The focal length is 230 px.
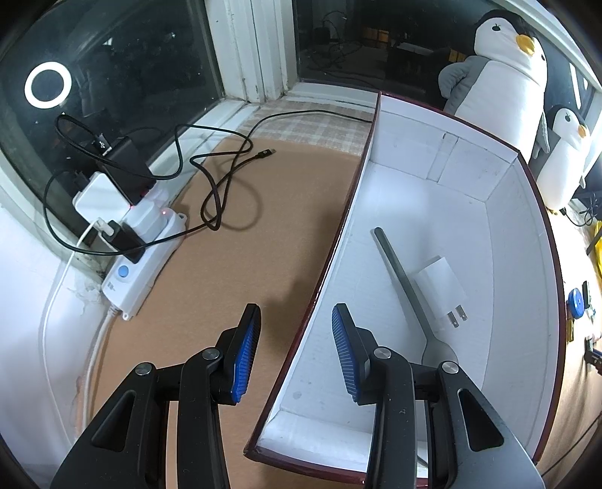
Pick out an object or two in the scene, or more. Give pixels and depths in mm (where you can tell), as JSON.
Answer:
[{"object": "grey metal fork", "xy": [406, 286], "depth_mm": 195}, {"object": "black cable", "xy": [222, 180]}, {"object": "white charger", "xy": [441, 292], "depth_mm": 170}, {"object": "white power strip", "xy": [139, 266], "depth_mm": 195}]

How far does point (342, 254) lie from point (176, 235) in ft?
0.565

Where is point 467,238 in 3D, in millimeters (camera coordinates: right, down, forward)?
(201, -14, 217)

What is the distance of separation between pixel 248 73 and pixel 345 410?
50.6 centimetres

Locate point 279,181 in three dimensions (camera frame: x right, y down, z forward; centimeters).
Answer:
(-2.1, -8.3, 27.3)

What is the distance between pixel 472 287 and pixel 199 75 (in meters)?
0.492

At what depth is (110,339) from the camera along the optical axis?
182 millimetres

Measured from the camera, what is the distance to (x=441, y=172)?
24.3 centimetres

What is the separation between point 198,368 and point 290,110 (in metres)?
0.424

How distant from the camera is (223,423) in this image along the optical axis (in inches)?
5.82

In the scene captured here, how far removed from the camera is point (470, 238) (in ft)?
0.710

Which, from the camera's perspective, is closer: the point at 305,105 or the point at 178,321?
the point at 178,321

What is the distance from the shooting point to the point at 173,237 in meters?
0.220

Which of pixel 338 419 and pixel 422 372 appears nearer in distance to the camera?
pixel 422 372

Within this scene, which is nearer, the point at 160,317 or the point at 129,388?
the point at 129,388

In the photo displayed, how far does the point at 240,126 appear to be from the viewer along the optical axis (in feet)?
1.144

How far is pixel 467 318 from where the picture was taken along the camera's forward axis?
0.174 meters

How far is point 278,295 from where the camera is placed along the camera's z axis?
8.04 inches
